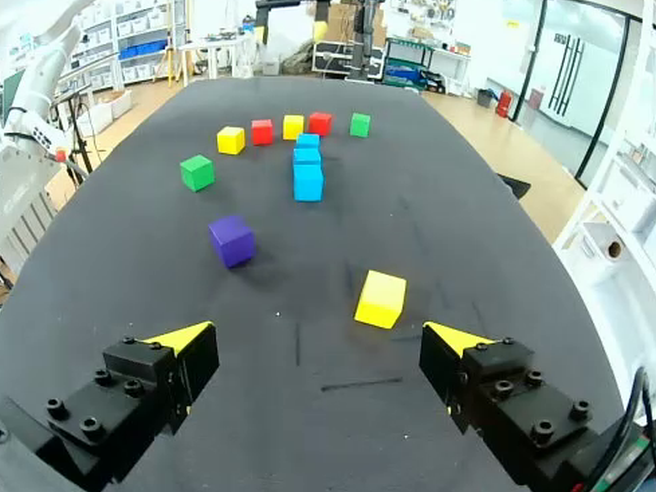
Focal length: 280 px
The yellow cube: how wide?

about 0.032 m

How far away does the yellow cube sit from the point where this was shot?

about 0.195 m

